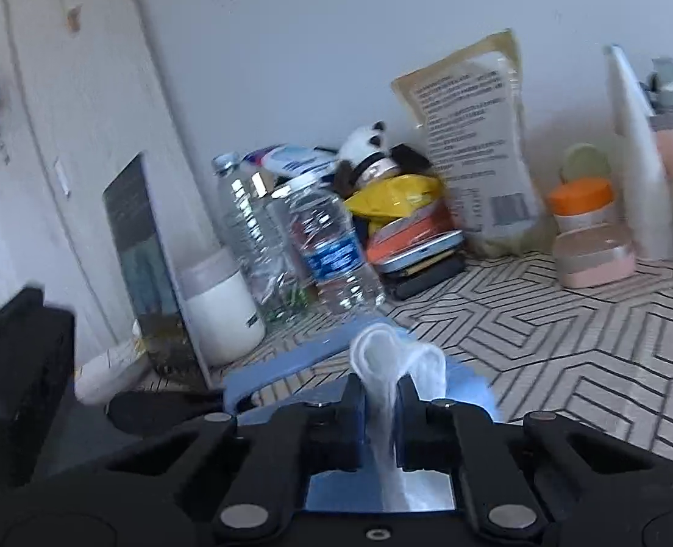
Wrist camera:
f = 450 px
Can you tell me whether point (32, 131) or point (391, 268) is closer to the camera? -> It's point (391, 268).
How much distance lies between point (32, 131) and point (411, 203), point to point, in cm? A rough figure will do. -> roughly 88 cm
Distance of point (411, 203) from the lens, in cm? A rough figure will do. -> I'd say 50 cm.
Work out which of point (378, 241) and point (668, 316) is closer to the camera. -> That's point (668, 316).
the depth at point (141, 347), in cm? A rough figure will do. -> 61 cm, roughly.
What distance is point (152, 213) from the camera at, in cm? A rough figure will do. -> It's about 41 cm away.
